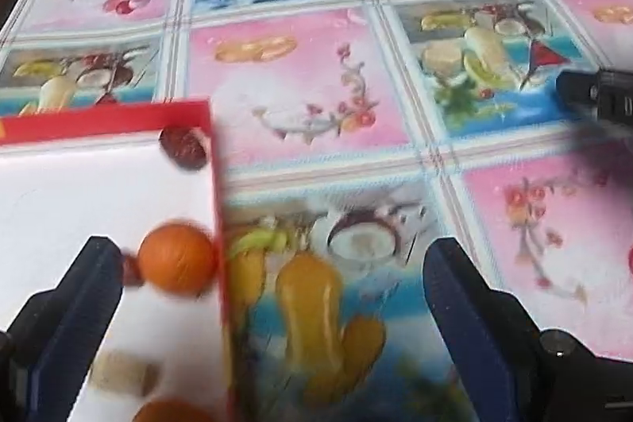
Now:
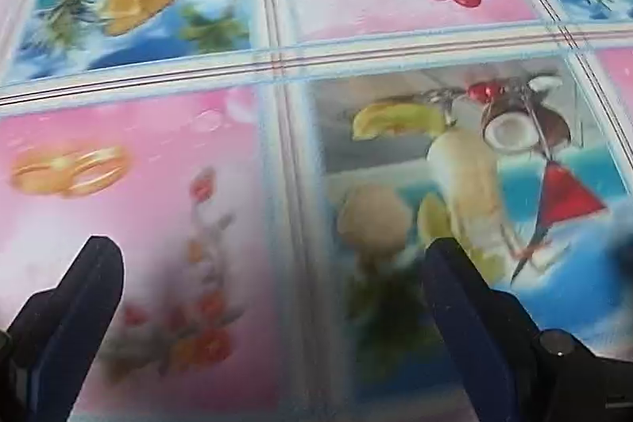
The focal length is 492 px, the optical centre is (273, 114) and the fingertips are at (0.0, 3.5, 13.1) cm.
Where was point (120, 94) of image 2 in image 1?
[280, 14]
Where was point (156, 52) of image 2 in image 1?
out of view
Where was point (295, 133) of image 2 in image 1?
[390, 27]
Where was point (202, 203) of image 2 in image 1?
[345, 58]
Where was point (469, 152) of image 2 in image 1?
[487, 36]
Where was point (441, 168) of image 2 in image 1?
[472, 42]
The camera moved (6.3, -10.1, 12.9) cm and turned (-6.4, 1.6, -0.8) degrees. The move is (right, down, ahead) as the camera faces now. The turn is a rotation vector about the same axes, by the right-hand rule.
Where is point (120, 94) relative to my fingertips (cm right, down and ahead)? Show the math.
Same point in image 1: (280, 14)
Lens distortion: small
With the camera's turn undone = (280, 14) rotated by (6.4, -1.6, 0.8) degrees = (268, -45)
Parallax in x = 268 − 120 = 148 px
Pixels from centre = 268 − 273 = -5 px
Depth = (focal length × move right − pixels from centre × move ahead) / parallax = (492 × 6.3 − (-5) × 12.9) / 148 = (3099.6 − (-64.5)) / 148 = 3164.1 / 148 = 21.4 cm
Right of the camera ≈ -6.9 cm
Down from the camera ≈ -0.9 cm
Offset = (right, down, depth) − fingertips = (-6.9, -0.9, 21.4) − (0.0, 3.5, 13.1) = (-6.9, -4.4, 8.3) cm
Is that point where the fingertips would close? no
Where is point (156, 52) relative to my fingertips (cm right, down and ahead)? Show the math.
Same point in image 1: out of view, so can't triangulate
Depth by eye ≈ 22.1 cm
Right of the camera = (x − centre x) × depth / focal length = (156 − 273) × 22.1 / 492 = -5.3 cm
Down from the camera = (y − centre y) × depth / focal length = (52 − 114) × 22.1 / 492 = -2.8 cm
Offset = (right, down, depth) − fingertips = (-5.3, -2.8, 22.1) − (0.0, 3.5, 13.1) = (-5.3, -6.3, 9.0) cm
Is that point where the fingertips would close? no
